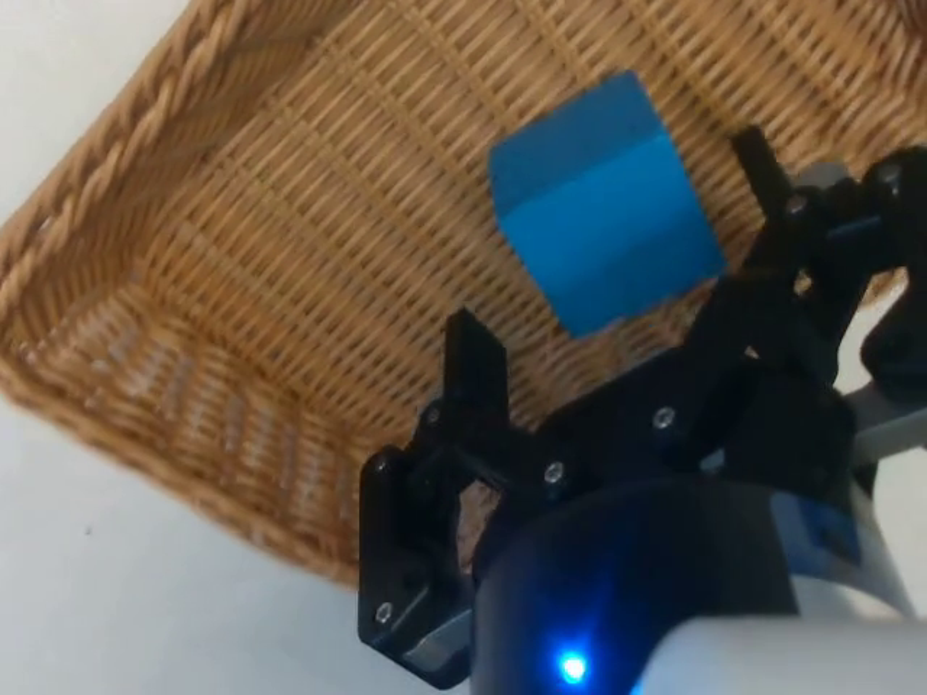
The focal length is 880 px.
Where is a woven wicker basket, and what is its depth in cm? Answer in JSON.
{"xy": [236, 271], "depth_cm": 31.1}
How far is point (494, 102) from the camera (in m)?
0.28
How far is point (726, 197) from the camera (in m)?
0.29
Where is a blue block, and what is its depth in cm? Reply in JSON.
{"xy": [600, 216], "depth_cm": 24.0}
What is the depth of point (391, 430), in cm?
34.9
